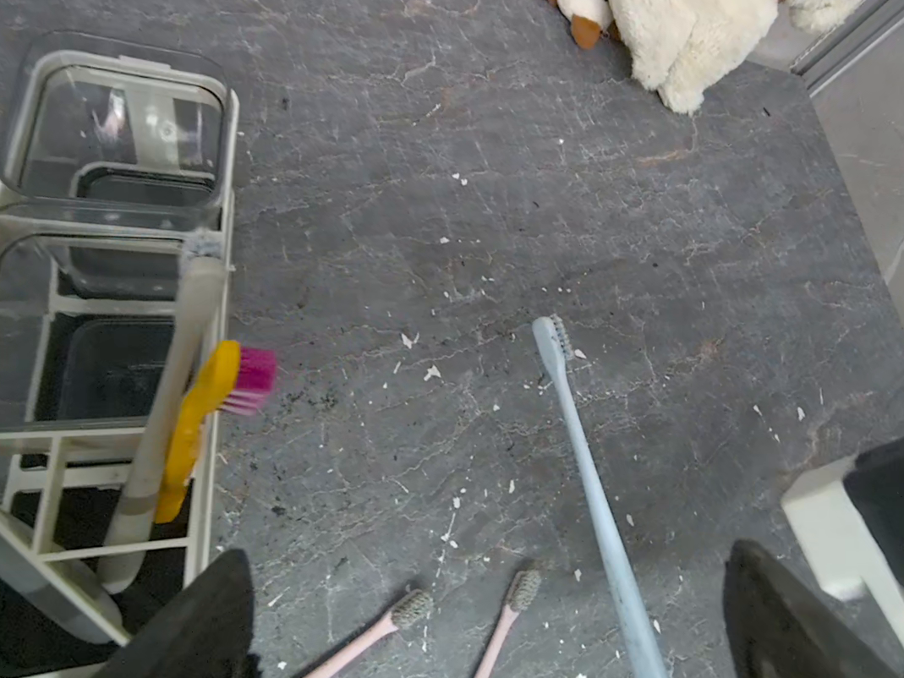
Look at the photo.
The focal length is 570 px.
The move that takes the tool tip to the pink toothbrush @ (411, 609), in its own frame, is 4 cm to the left, 19 cm down and 12 cm forward.
